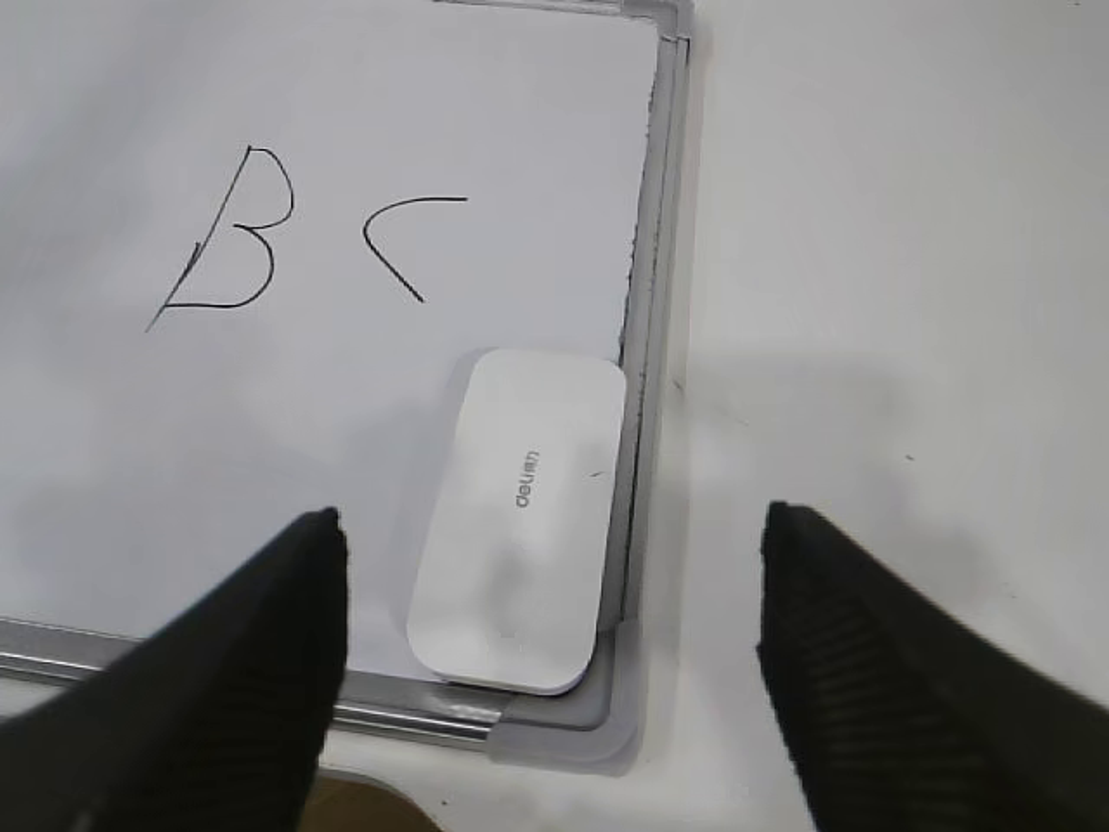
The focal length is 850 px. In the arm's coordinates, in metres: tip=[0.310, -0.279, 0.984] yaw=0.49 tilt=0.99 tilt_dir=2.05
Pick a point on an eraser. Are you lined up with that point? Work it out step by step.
Eraser: at (520, 520)
Where the gripper would land if it went straight down: (530, 775)
Offset right in the picture ≈ -0.004 m
Offset up in the picture ≈ 0.075 m
Picture right, in the arm's axes = (cos(yaw), sin(yaw)) = (cos(0.49), sin(0.49)) = (0.882, 0.471)
Picture up, in the arm's axes = (-sin(yaw), cos(yaw)) = (-0.471, 0.882)
Move = offset right * picture right + offset up * picture up = -0.004 * (0.882, 0.471) + 0.075 * (-0.471, 0.882) = (-0.039, 0.064) m
Goal = tip + move = (0.310, -0.279) + (-0.039, 0.064) = (0.271, -0.215) m
Distance to move = sqrt((-0.039)^2 + 0.064^2) = 0.075 m
Lined up (within 0.02 m)? 0.075 >= 0.02, so no
